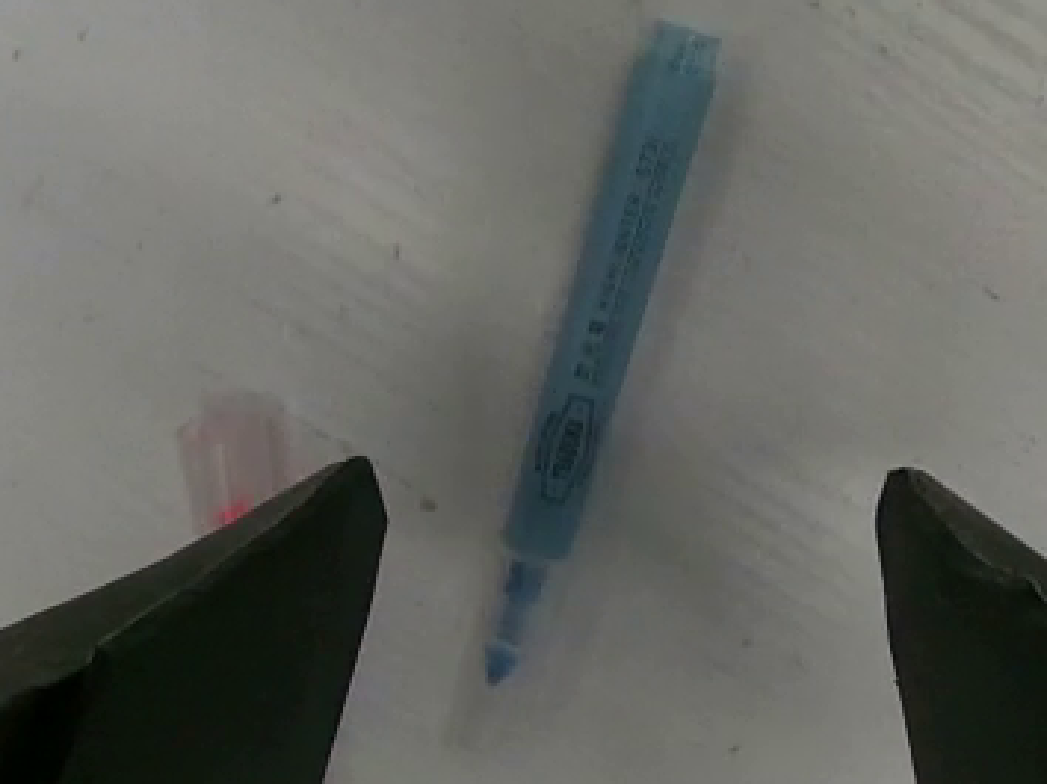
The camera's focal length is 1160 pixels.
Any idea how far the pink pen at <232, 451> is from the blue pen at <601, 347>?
~6.2 centimeters.

